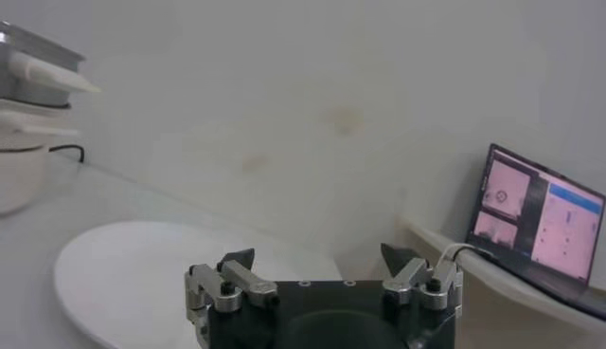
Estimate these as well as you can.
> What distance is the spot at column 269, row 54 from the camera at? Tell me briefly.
In camera coordinates, the spot at column 269, row 54 has a depth of 696 mm.
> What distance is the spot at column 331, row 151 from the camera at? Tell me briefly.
In camera coordinates, the spot at column 331, row 151 has a depth of 739 mm.
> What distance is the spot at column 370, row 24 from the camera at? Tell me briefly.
In camera coordinates, the spot at column 370, row 24 has a depth of 706 mm.
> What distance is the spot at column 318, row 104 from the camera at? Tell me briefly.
In camera coordinates, the spot at column 318, row 104 has a depth of 721 mm.
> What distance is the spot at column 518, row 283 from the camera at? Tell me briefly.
In camera coordinates, the spot at column 518, row 283 has a depth of 490 mm.
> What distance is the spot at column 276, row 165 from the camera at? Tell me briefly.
In camera coordinates, the spot at column 276, row 165 has a depth of 731 mm.
